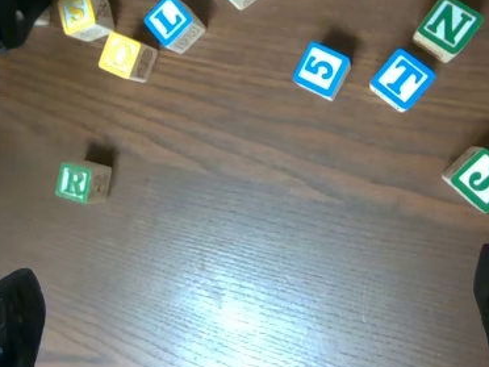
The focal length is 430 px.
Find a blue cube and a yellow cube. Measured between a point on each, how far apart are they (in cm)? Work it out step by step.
Blue cube: at (404, 78), depth ≈ 27.6 cm
Yellow cube: at (86, 17), depth ≈ 34.2 cm
Offset across the image ≈ 23.8 cm
Depth offset = 34.2 - 27.6 = 6.6 cm
Straight-line distance = √(offset across the image² + depth offset²) = √(23.8² + 6.6²) = 24.7 cm
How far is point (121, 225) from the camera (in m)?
0.368
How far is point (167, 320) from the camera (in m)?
0.356
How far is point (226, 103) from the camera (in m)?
0.341
